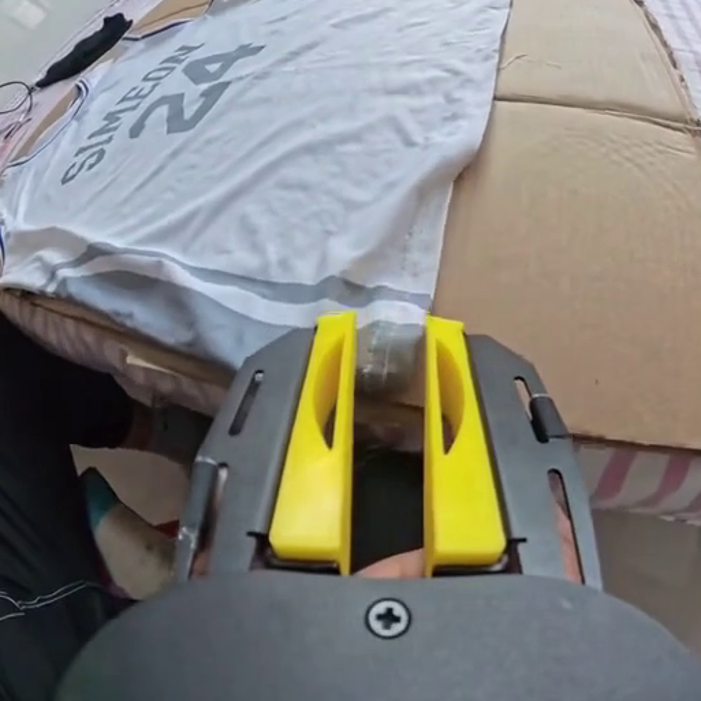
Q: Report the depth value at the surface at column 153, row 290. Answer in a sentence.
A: From the viewpoint of this photo, the surface at column 153, row 290 is 34.1 cm away.
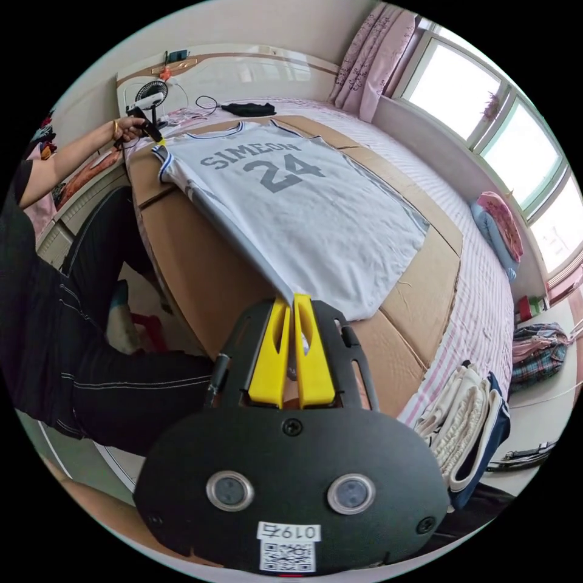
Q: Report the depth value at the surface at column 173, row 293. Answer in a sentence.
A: From the viewpoint of this photo, the surface at column 173, row 293 is 26.7 cm away.
